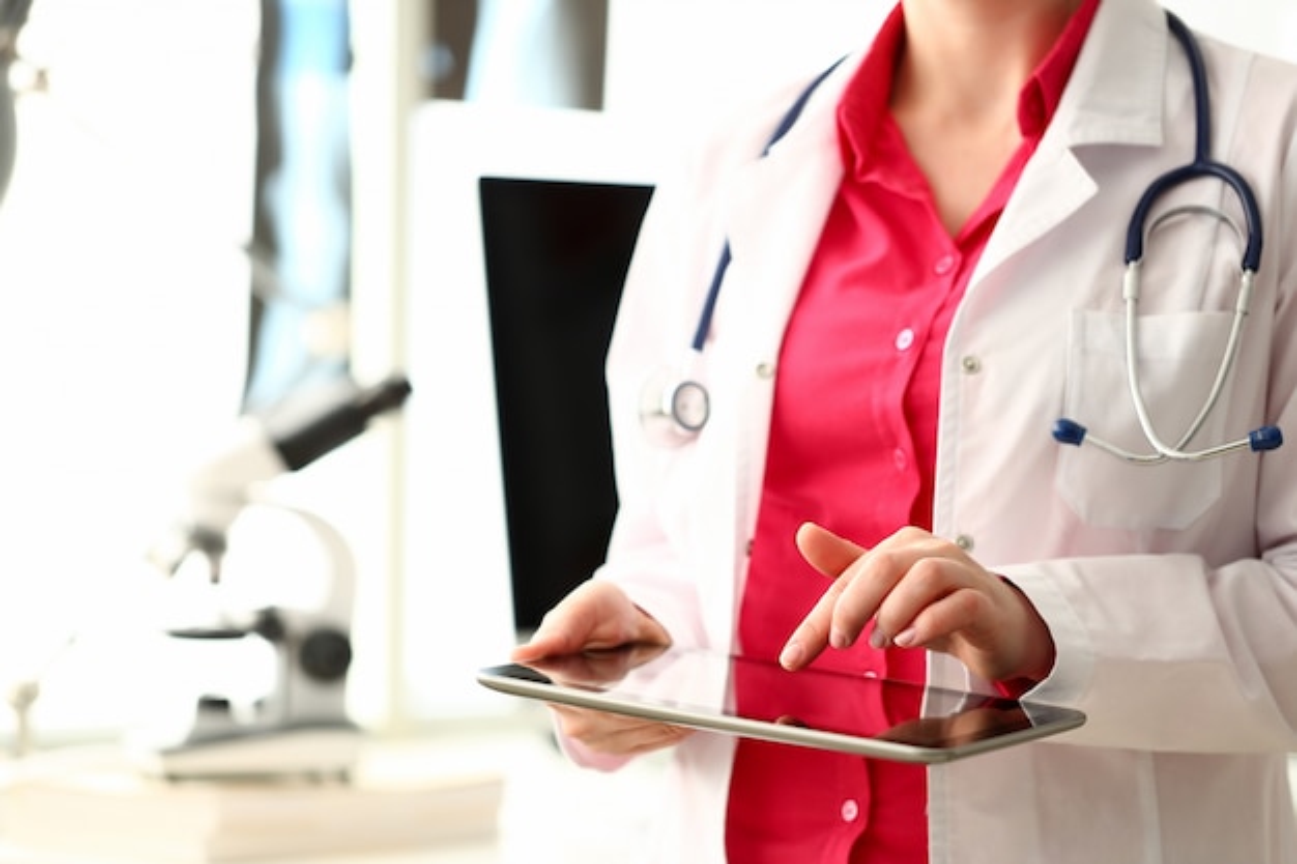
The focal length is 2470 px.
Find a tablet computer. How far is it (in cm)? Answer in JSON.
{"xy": [784, 701], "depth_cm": 118.3}
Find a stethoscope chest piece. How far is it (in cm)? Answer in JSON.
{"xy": [674, 407], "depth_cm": 144.1}
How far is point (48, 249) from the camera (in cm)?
215.8
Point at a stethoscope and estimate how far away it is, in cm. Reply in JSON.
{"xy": [690, 398], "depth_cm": 144.1}
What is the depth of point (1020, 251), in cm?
132.3
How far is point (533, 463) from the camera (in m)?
1.91
